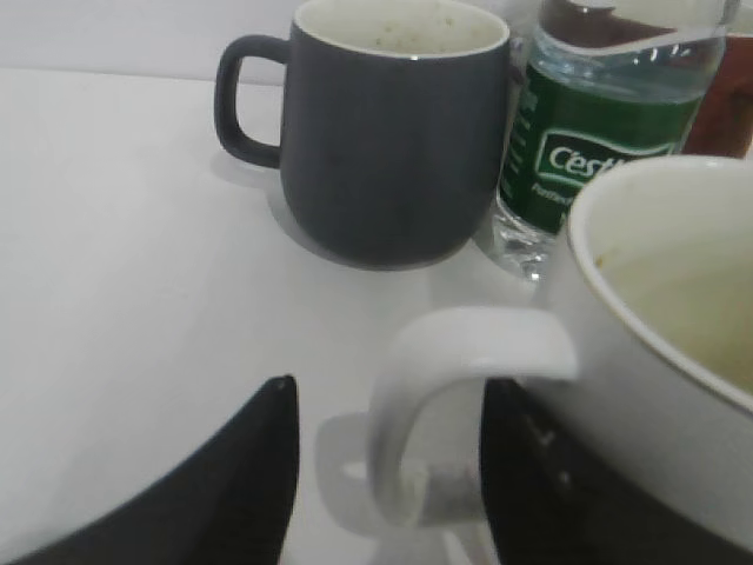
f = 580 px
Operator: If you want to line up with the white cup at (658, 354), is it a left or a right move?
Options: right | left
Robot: right
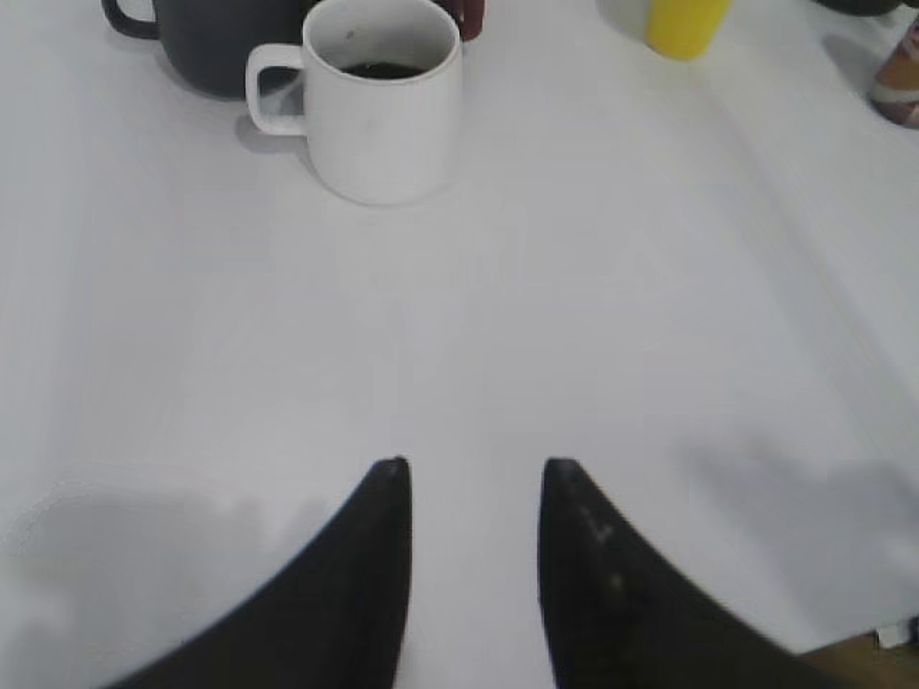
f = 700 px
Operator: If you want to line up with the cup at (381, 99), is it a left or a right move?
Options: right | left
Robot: left
